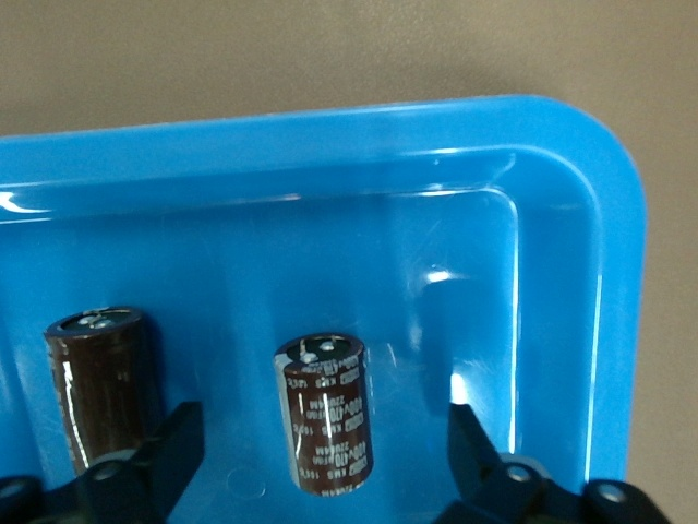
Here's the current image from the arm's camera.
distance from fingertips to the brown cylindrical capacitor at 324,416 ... 0.037 metres
